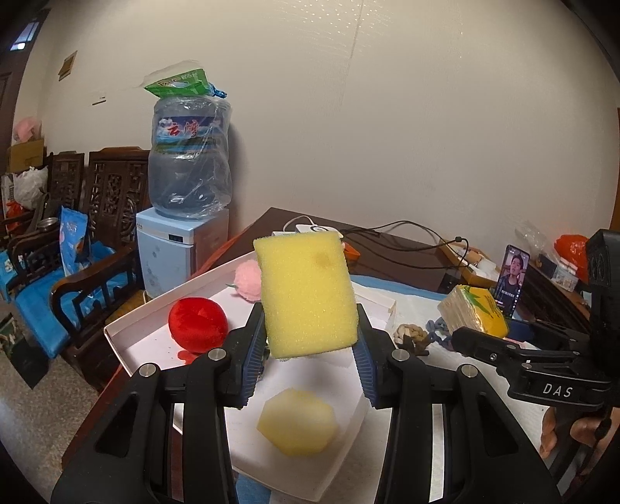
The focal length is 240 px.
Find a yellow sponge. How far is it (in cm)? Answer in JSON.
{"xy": [306, 289], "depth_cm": 10.2}
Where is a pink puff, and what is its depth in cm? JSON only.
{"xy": [248, 271], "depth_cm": 33.3}
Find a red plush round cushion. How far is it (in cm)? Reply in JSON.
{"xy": [197, 321], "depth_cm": 21.9}
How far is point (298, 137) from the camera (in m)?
0.74
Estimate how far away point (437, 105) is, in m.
0.62
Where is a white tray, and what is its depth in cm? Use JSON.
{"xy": [138, 338], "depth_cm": 21.5}
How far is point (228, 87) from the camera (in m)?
0.69
